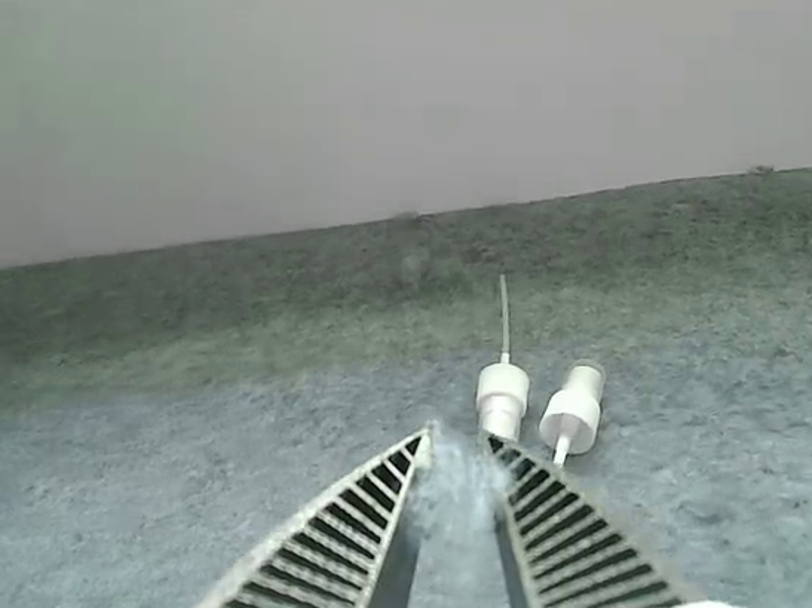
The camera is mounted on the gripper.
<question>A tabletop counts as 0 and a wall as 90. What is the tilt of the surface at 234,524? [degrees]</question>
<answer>0</answer>
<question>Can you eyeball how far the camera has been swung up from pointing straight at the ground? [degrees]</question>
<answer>56</answer>
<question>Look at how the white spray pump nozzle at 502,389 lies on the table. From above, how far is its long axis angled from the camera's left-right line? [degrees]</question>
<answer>80</answer>
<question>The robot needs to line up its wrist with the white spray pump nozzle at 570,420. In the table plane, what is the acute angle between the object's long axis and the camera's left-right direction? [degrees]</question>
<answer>56</answer>
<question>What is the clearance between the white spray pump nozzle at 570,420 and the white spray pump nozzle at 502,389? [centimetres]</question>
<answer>0.9</answer>
